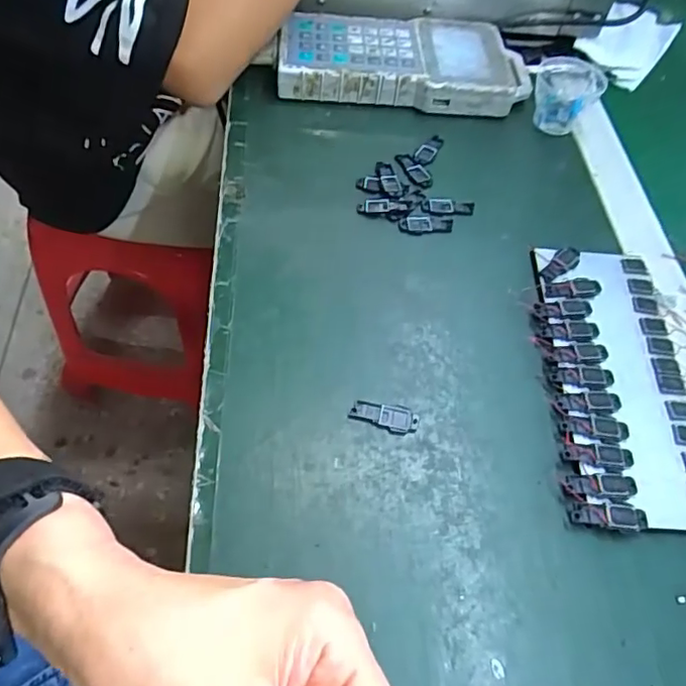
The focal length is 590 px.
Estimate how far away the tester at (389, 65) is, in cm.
53.0
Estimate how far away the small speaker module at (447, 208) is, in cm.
45.2
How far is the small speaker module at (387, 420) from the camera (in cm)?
34.5
